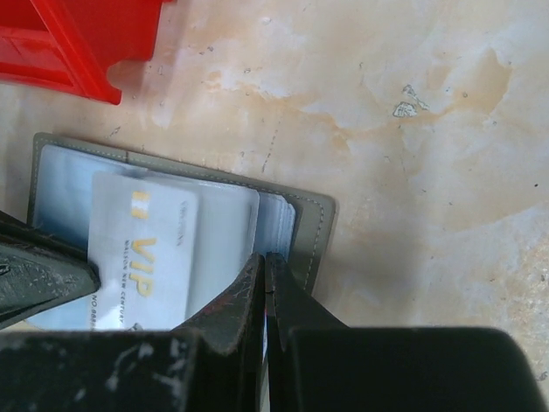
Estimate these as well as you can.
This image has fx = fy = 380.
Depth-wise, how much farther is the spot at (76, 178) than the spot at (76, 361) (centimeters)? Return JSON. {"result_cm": 15.5}
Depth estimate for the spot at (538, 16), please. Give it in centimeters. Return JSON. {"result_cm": 12.1}
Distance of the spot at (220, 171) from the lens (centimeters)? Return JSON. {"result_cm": 16.7}
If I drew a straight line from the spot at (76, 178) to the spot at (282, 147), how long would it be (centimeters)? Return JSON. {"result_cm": 10.7}
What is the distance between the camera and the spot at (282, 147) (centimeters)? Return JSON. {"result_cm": 15.6}
